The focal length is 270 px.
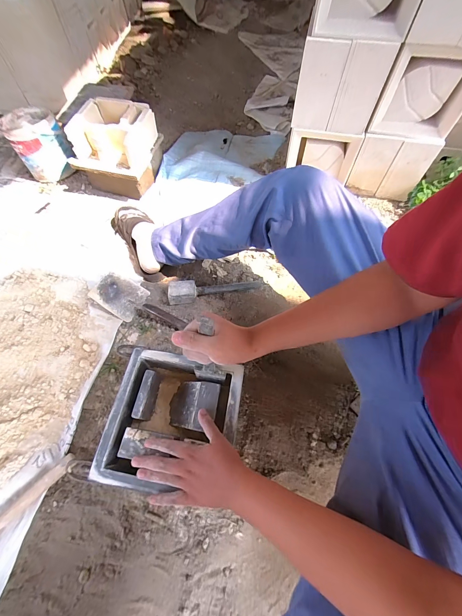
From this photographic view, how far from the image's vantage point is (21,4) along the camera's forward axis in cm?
83.9

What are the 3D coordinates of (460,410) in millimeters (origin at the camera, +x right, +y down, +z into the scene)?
(236, 104, 288)

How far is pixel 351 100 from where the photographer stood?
0.716m

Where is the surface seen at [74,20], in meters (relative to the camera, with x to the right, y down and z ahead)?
(-0.648, -1.192, 1.044)

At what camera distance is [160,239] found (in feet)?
2.351

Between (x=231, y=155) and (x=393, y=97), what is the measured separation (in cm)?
56.2

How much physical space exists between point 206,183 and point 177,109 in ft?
1.638

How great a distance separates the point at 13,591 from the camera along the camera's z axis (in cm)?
51.8

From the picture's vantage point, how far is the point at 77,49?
1.110m

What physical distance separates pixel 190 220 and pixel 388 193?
69.8cm

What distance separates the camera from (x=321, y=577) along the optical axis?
296mm

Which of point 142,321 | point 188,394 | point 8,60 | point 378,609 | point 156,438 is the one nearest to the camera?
point 378,609

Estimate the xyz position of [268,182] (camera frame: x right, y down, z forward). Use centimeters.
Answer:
(7.6, -25.9, 54.1)

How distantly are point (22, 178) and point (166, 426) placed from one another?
1.063 meters

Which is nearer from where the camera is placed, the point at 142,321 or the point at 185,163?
the point at 142,321

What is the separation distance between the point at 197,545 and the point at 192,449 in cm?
22.1

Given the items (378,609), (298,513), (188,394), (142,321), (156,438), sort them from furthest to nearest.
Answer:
1. (142,321)
2. (188,394)
3. (156,438)
4. (298,513)
5. (378,609)

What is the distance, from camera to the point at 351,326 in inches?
15.20

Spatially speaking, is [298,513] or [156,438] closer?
[298,513]

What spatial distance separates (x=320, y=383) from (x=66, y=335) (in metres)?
0.655

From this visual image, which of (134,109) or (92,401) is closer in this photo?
(92,401)

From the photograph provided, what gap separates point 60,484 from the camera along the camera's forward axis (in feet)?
1.892

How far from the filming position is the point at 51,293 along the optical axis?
761mm
